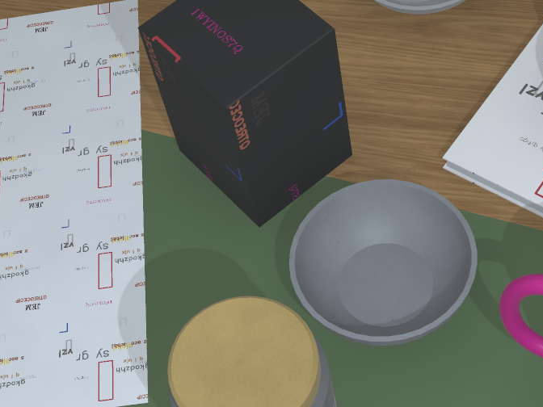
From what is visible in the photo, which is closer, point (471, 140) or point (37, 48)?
point (471, 140)

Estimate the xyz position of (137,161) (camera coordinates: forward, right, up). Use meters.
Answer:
(0.772, -0.082, 0.026)

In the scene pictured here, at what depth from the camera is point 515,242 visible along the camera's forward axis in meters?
0.706

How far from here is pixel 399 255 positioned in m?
0.707

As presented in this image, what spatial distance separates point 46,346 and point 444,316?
226mm

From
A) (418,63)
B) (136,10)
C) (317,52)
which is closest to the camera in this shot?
(317,52)

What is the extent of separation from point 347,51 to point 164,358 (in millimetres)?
235

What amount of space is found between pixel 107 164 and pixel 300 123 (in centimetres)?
14.5

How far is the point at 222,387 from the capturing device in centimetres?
54.8

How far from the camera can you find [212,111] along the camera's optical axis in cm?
66.1

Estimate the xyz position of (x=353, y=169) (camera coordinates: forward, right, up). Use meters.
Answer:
(0.748, 0.049, 0.020)

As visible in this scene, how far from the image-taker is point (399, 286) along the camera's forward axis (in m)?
0.696

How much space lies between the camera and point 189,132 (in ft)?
2.382

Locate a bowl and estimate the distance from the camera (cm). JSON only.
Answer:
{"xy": [383, 262], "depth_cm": 70.6}

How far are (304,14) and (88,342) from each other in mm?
220

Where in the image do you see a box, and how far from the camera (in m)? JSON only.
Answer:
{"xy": [251, 96], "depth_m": 0.644}

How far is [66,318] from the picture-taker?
0.718m

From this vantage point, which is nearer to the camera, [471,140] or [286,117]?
[286,117]

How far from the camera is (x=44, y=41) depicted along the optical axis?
836mm
